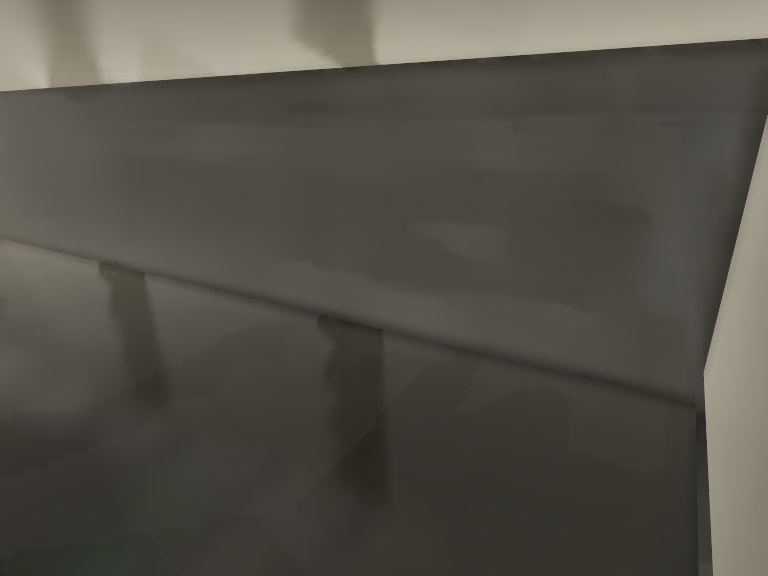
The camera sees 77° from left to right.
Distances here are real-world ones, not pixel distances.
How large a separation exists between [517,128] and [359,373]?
0.10 meters

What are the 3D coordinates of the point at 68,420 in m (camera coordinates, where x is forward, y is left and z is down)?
(0.158, 0.104, 0.044)

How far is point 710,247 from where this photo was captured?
0.14m

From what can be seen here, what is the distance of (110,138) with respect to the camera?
0.27 m

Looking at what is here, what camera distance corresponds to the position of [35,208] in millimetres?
340

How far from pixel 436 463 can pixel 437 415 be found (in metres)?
0.02

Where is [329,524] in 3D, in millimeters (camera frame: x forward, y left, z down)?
(117, 13, 57)

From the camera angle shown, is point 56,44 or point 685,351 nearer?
point 56,44

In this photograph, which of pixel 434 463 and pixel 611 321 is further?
pixel 611 321

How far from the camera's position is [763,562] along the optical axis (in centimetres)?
6.3

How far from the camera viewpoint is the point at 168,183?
0.841 ft

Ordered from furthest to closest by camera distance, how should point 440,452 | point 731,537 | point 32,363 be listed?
point 32,363 → point 440,452 → point 731,537

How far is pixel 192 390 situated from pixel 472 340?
4.22 inches

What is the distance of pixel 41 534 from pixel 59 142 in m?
0.26

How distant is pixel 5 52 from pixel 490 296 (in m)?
0.15

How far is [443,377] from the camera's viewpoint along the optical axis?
17.6cm

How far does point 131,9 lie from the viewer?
0.06m

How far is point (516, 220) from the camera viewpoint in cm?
16.7

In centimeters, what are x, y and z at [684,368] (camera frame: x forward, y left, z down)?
(15.5, -9.7, 2.6)

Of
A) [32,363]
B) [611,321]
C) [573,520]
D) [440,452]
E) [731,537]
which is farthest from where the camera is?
[32,363]

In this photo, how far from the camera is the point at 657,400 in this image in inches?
6.28

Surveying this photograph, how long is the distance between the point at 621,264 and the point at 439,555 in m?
0.10

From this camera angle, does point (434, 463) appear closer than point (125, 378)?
Yes
